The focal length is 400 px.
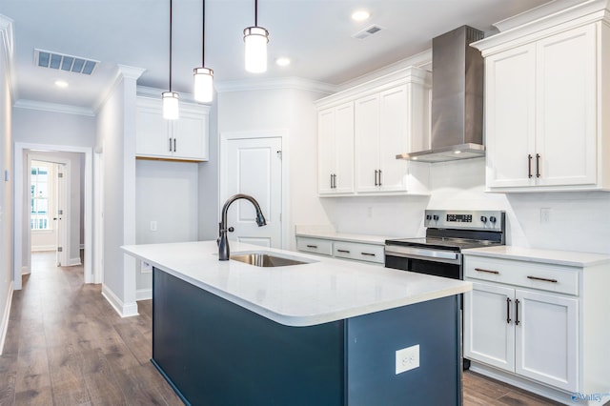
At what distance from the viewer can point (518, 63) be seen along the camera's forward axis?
2.79 m

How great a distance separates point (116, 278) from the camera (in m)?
4.56

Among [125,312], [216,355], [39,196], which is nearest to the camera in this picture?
[216,355]

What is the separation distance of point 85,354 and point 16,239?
11.2 ft

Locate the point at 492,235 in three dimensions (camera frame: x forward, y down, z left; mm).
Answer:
(3180, 261, -1489)

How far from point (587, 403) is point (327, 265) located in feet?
5.70

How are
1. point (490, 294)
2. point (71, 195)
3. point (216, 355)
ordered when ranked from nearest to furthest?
point (216, 355), point (490, 294), point (71, 195)

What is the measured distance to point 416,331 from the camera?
154cm

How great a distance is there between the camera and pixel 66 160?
25.8ft

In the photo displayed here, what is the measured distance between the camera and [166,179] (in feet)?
17.0

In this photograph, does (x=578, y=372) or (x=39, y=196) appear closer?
(x=578, y=372)

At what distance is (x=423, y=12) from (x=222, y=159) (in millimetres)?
2692

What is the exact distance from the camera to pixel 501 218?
313 cm

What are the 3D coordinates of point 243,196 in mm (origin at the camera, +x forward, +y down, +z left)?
(2404, -37, 369)

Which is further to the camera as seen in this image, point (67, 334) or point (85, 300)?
point (85, 300)

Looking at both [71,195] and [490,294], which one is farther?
[71,195]

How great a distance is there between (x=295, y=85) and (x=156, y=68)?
1.50 m

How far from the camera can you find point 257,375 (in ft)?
5.77

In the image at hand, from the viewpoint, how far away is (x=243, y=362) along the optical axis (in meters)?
1.86

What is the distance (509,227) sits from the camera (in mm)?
3131

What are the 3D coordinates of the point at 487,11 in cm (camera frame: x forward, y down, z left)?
(296, -142, -135)

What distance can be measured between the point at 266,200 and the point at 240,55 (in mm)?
1584

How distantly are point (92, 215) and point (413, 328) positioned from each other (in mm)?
5668
